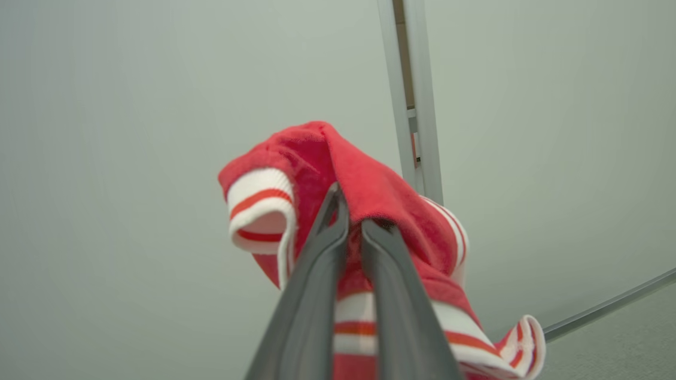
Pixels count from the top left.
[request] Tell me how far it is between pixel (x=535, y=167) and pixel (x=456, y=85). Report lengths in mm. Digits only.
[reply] 283
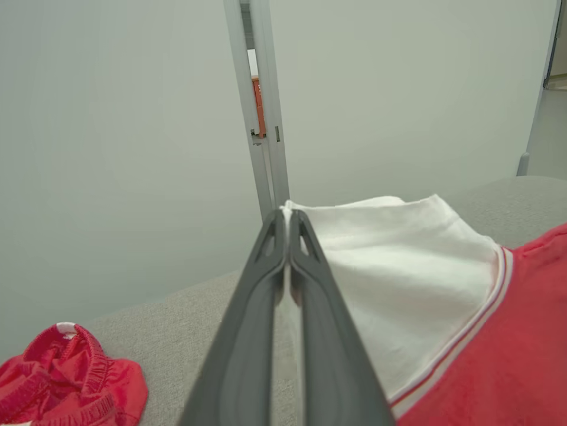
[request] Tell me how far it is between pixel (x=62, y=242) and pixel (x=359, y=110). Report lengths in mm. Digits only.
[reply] 722
